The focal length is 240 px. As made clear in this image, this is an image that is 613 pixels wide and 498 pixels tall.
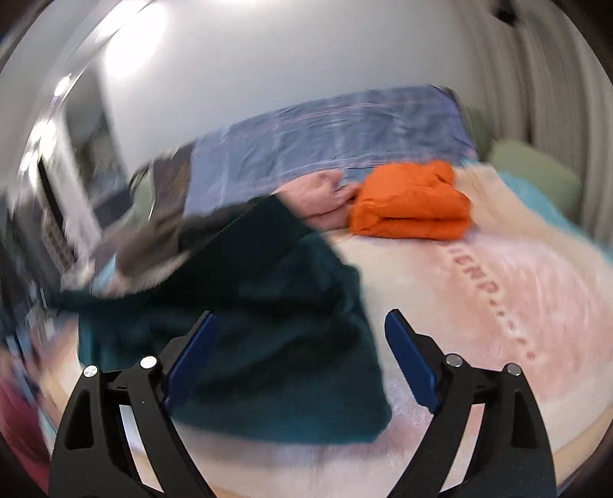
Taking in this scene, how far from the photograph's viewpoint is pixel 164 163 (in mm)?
1302

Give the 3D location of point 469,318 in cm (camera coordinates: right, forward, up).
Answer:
(19.7, 22.0, -8.3)

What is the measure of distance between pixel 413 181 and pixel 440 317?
0.950 ft

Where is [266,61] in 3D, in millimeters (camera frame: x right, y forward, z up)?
(-215, 1050, 1097)

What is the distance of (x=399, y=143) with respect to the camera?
0.948m

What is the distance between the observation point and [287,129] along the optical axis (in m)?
1.091

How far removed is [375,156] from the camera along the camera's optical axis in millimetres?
980

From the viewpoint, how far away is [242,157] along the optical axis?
114.9 cm

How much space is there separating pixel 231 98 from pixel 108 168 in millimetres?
3283

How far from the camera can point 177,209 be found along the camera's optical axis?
0.689 meters

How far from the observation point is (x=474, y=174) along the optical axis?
0.578 metres

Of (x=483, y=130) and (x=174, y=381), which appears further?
(x=483, y=130)

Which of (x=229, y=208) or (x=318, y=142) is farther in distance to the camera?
(x=318, y=142)

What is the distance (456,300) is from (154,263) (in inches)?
26.72

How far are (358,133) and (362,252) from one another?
2.741 ft

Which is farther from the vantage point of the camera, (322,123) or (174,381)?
(322,123)

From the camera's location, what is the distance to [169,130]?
1333 mm
